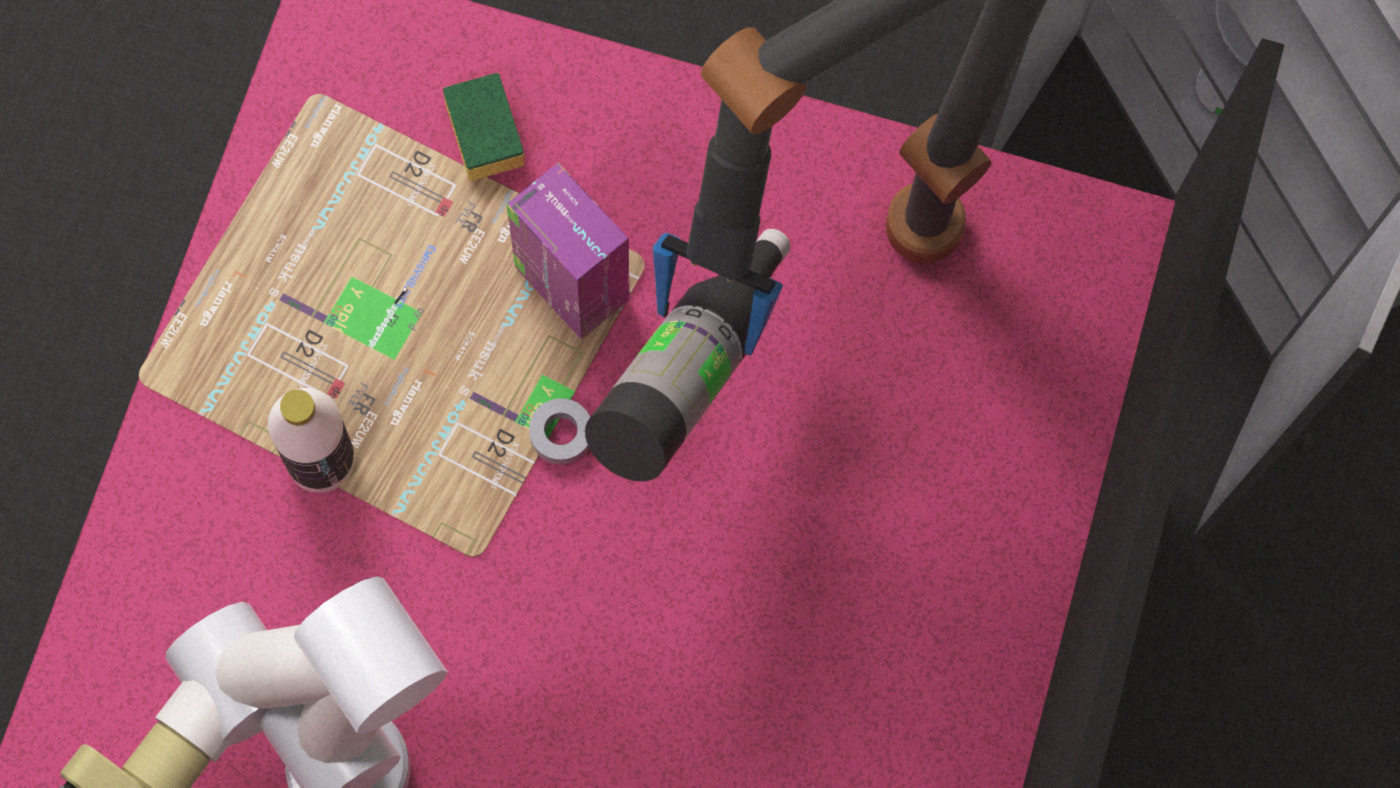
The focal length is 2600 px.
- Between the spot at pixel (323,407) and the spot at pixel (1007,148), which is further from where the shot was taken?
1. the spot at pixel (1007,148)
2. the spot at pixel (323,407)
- 1.
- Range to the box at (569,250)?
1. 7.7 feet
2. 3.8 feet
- 1.
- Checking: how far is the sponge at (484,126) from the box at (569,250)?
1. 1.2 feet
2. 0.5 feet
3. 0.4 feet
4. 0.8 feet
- 4.
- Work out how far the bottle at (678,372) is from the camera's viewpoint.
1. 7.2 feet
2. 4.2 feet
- 1.
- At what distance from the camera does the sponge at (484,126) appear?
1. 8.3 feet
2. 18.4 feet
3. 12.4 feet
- 1.
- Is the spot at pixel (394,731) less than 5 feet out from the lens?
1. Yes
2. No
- 2.
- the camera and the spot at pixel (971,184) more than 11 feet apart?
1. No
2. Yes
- 1.
